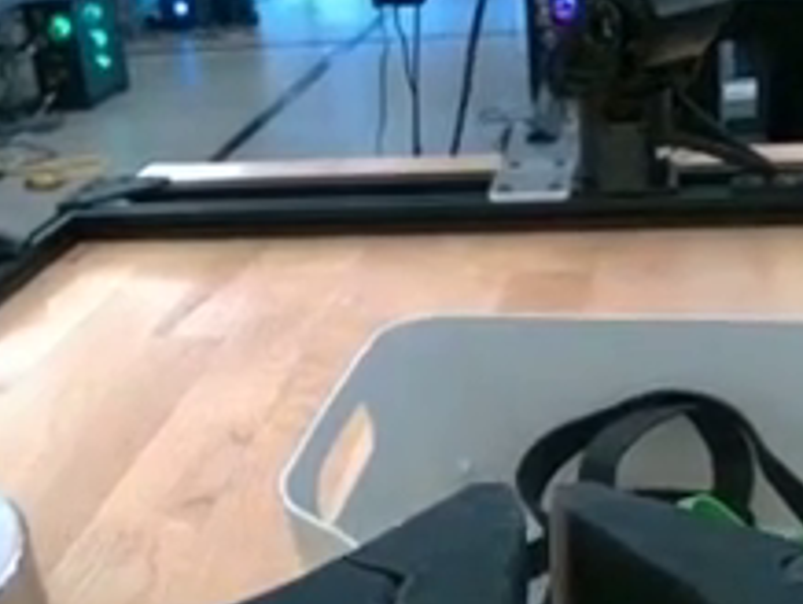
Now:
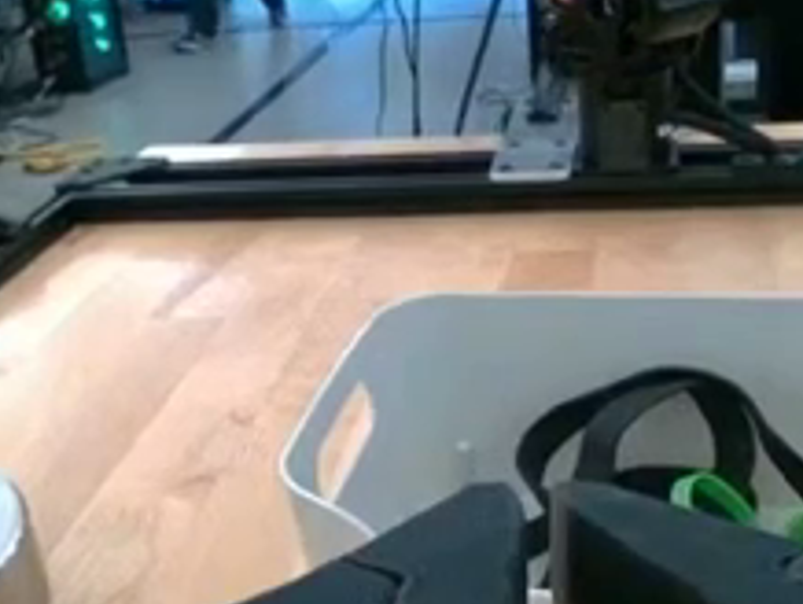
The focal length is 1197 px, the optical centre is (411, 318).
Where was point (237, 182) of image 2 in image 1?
[238, 201]
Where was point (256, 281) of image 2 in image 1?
[255, 300]
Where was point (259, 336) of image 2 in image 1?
[259, 356]
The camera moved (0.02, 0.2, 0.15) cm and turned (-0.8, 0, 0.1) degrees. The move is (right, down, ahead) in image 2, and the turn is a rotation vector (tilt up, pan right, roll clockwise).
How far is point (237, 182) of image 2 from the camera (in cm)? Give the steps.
Same point in image 1: (238, 201)
Lens distortion: small
Corrected for the turn = (238, 201) rotated by (0.8, 0, -0.1) degrees = (238, 184)
Shift in y = 184 - 182 = 2 px, too small to triangulate
Estimated depth ≈ 80.1 cm
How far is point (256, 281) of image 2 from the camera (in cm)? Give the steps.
Same point in image 1: (255, 300)
Lens distortion: small
Corrected for the turn = (255, 300) rotated by (0.8, 0, -0.1) degrees = (255, 284)
Shift in y = 284 - 281 = 3 px, too small to triangulate
Estimated depth ≈ 67.8 cm
